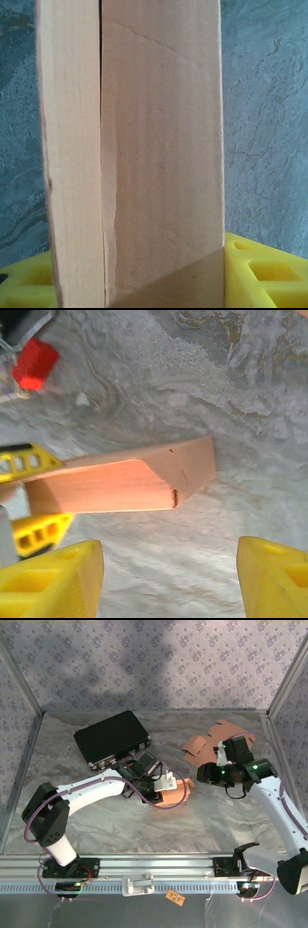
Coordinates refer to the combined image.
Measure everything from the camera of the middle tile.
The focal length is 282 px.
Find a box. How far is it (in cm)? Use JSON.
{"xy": [131, 477], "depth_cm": 19.6}
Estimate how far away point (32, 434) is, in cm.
40.1
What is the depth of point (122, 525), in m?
0.335
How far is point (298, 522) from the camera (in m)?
0.249
